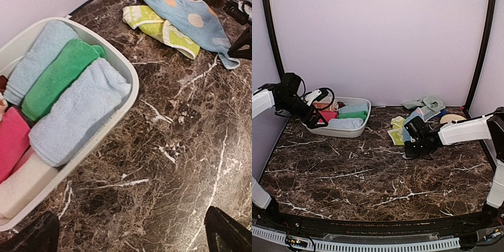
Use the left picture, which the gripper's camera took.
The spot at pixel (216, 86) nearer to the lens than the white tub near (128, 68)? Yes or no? No.
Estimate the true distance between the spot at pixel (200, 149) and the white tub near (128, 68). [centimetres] 18.8
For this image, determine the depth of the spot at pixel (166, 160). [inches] 11.8
